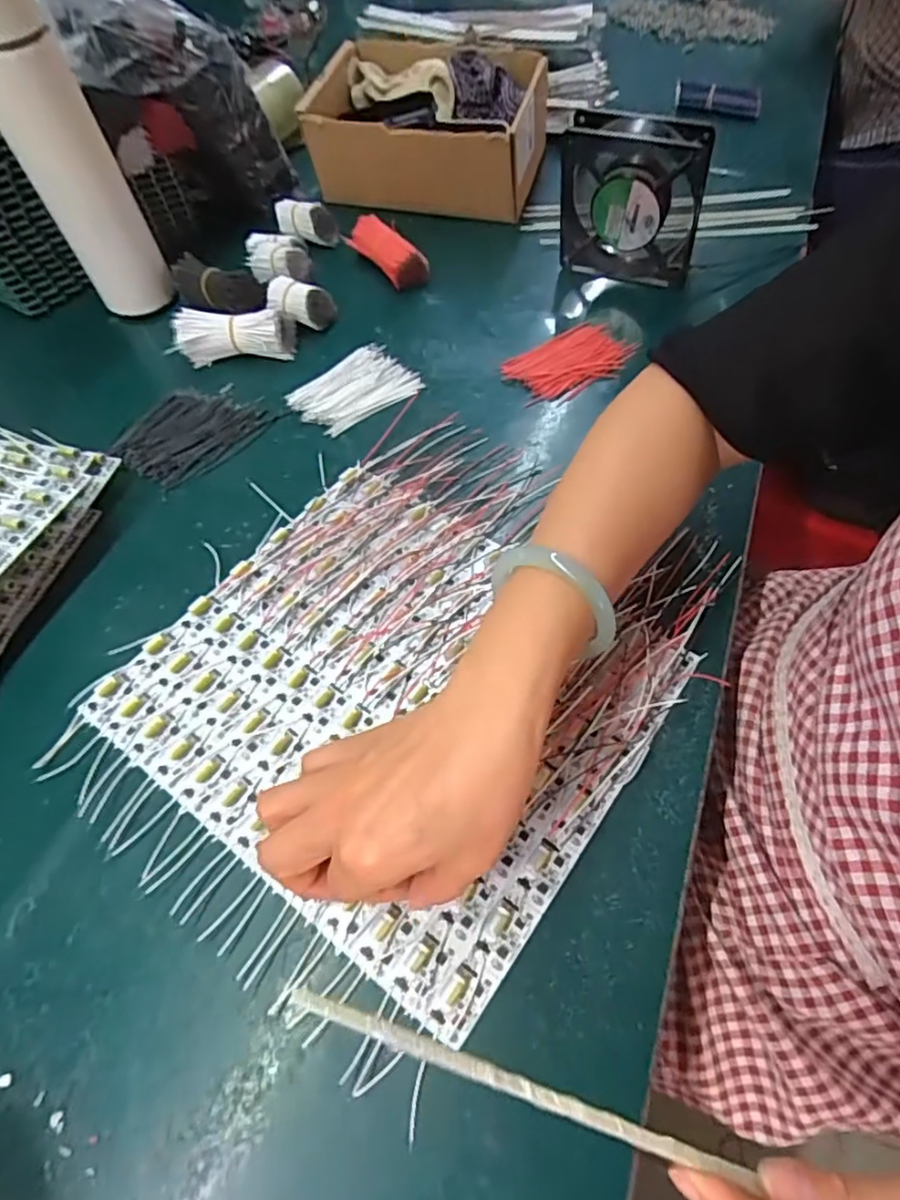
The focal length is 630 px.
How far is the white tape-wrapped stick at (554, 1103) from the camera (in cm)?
23.6
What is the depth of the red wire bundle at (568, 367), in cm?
53.7
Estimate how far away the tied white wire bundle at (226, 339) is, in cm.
53.1
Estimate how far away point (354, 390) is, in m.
0.508
